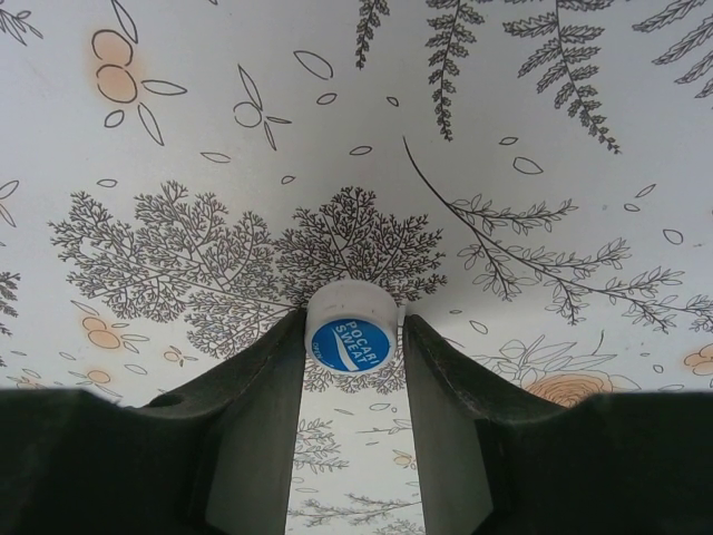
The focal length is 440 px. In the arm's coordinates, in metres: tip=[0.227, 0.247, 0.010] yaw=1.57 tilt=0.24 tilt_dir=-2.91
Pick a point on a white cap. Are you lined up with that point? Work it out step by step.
White cap: at (351, 338)
Going straight down, the gripper lands at: (353, 322)
Gap right in the image ≈ 0.000 m
Gap up in the image ≈ 0.007 m (as if seen from straight overhead; perspective puts the point's pixel below the landing spot)
Image right, in the arm's axes = (cos(yaw), sin(yaw)) = (cos(1.57), sin(1.57)) = (0.001, 1.000)
Image up, in the arm's axes = (-sin(yaw), cos(yaw)) = (-1.000, 0.001)
Move = gap right · image right + gap up · image up = 0.000 · (0.001, 1.000) + 0.007 · (-1.000, 0.001) = (-0.007, 0.000) m
Target = tip + move = (0.227, 0.247) + (-0.007, 0.000) = (0.220, 0.247) m
Length of the move = √((-0.007)² + 0.000²) = 0.007 m
Lined up (within 0.02 m)? 0.007 < 0.02, so yes
